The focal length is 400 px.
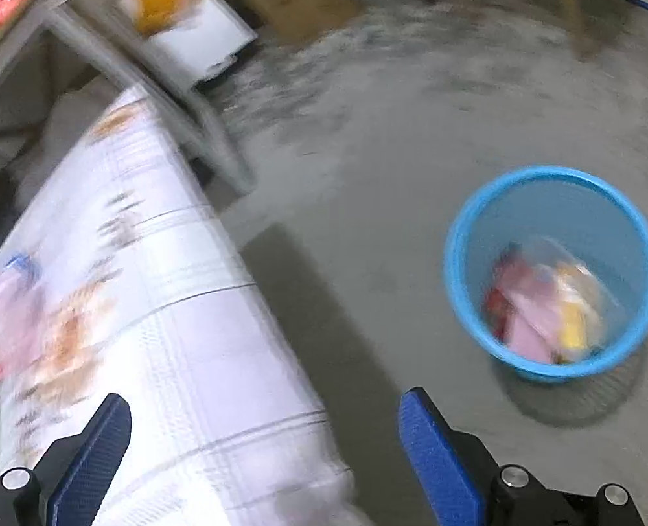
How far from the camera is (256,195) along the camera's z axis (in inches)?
40.23

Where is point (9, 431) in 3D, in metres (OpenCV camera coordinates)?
(-0.276, 0.148, 0.249)

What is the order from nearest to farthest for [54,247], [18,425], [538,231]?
[18,425] → [54,247] → [538,231]

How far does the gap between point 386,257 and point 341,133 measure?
39.7 cm

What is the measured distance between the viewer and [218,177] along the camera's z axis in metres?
1.157

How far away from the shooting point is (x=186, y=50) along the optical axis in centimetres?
135.8

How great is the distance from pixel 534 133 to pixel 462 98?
0.681 feet

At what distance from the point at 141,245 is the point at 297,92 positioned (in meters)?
1.042

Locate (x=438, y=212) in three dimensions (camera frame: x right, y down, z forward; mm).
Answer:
(219, -97, 739)

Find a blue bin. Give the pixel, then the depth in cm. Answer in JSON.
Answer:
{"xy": [457, 280], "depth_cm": 42.7}

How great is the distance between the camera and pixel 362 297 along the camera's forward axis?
28.87 inches

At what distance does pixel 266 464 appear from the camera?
0.163m

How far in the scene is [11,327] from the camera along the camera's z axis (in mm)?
329

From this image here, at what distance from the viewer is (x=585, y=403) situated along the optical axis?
0.462 meters

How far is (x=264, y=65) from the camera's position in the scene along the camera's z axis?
4.484ft

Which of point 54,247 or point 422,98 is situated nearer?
point 54,247

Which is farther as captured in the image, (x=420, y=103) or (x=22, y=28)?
(x=420, y=103)

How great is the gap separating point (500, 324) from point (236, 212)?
0.737m
